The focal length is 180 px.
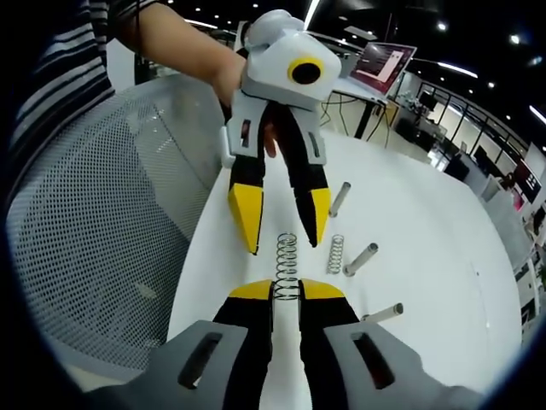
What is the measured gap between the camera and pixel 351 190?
1.059ft

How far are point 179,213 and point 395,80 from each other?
2.180ft

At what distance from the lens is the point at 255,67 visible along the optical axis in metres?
0.11

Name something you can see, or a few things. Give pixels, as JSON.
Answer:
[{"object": "grey mesh chair", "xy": [95, 222]}]

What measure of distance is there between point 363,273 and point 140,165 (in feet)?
1.00

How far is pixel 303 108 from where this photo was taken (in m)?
0.15

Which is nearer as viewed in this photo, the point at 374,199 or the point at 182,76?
the point at 182,76

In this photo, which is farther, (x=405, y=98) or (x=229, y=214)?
(x=405, y=98)

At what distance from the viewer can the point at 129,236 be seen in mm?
138

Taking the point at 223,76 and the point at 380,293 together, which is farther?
the point at 380,293

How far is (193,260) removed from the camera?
176 millimetres

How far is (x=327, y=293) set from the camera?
0.09m

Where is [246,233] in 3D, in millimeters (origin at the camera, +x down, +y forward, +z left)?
(22, 120, 23)

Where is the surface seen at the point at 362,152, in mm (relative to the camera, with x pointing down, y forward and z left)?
(-138, 464, -230)

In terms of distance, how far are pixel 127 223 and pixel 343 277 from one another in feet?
0.83

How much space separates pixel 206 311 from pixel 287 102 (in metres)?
0.21

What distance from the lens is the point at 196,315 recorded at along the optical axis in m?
0.14

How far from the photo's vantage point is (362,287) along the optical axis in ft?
0.61
